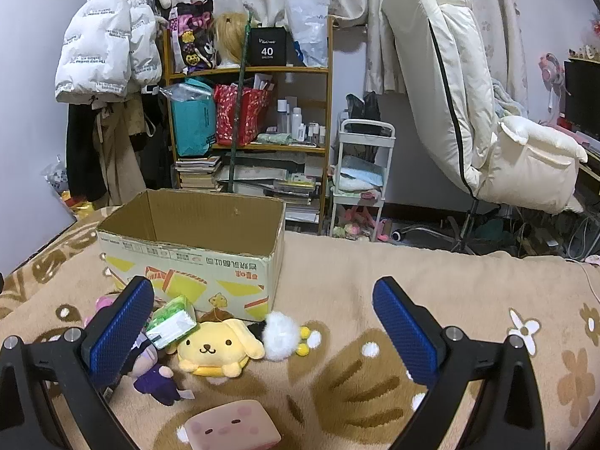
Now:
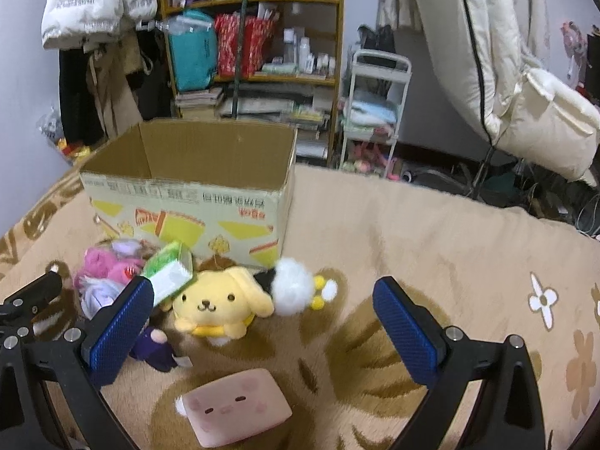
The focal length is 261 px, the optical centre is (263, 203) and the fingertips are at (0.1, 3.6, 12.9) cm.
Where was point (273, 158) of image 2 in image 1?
[264, 228]
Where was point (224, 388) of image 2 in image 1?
[222, 413]
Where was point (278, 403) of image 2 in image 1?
[269, 428]
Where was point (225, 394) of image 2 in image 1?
[222, 417]
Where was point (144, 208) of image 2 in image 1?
[154, 266]
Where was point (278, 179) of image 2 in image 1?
[268, 247]
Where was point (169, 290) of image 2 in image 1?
[175, 334]
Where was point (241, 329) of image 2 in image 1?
[236, 370]
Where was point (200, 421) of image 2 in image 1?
[200, 443]
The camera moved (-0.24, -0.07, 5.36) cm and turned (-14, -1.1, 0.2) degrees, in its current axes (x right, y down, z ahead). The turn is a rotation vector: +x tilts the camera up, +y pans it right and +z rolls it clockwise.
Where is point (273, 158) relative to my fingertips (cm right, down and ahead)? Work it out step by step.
Same point in image 1: (264, 228)
Lens distortion: small
With the camera's turn undone = (264, 228) rotated by (14, 1.1, -0.2) degrees = (269, 164)
Disparity in y = 164 - 158 = 6 px, too small to triangulate
Depth ≈ 35.6 cm
Right of the camera ≈ 1.4 cm
Down from the camera ≈ -6.3 cm
From the fingertips = (right, down, depth) - fingertips = (1.4, -6.3, 35.6) - (0.1, 3.6, 12.9) = (1.3, -9.9, 22.7) cm
Would the fingertips close on that exact spot? no
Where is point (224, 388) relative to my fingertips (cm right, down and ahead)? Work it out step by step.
Same point in image 1: (222, 413)
Lens distortion: too large to triangulate
Depth ≈ 15.6 cm
Right of the camera ≈ -2.9 cm
Down from the camera ≈ 13.8 cm
From the fingertips = (right, down, depth) - fingertips = (-2.9, 13.8, 15.6) - (0.1, 3.6, 12.9) = (-3.0, 10.2, 2.7) cm
Would the fingertips close on that exact spot? no
